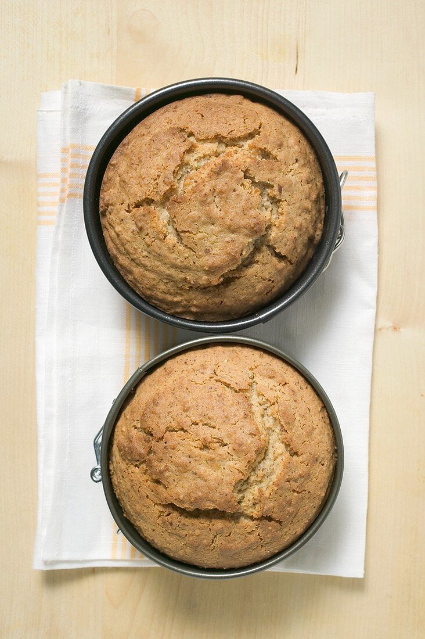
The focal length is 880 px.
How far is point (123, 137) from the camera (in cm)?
70.5
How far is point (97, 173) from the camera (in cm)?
69.3
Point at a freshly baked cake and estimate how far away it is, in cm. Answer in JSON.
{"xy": [213, 207], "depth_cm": 65.7}
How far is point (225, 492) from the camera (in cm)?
64.7
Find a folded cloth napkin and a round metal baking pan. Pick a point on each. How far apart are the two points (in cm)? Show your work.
Folded cloth napkin: pixel (130, 337), depth: about 76.6 cm
Round metal baking pan: pixel (186, 91), depth: about 69.2 cm
Offset in the image plane: about 20.1 cm
Depth offset = 76.6 - 69.2 = 7.4 cm
Straight-line distance = sqrt(offset in the image plane^2 + depth offset^2) = sqrt(20.1^2 + 7.4^2) = 21.4 cm
